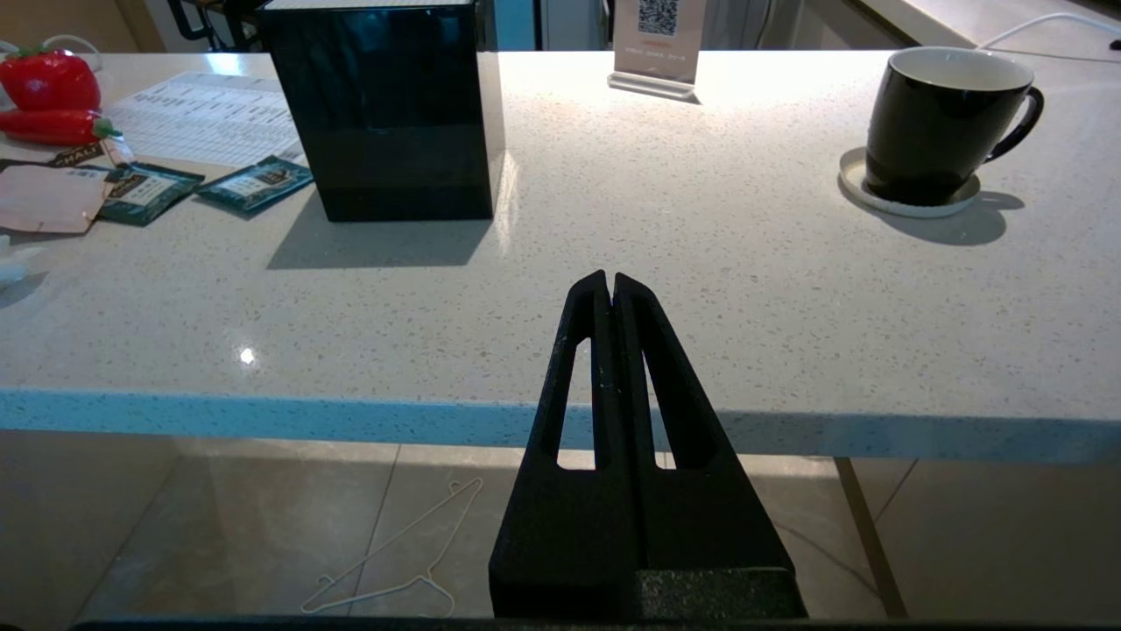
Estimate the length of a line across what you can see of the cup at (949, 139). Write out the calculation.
Physical size ≈ 11.7 cm
Endpoints: (937, 203), (968, 50)
Size in the image = √((968 - 937)² + (203 - 50)²) = 156 px
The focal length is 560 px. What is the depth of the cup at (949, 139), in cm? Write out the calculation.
Distance = focal length · physical size / size in the image = 560 · 11.7 / 156 = 42.0 cm
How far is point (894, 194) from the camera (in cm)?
45.2
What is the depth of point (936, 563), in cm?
91.5
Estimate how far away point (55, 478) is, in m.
1.04
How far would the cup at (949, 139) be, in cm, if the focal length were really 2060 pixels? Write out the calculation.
Distance = focal length · physical size / size in the image = 2060 · 11.7 / 156 = 154.5 cm
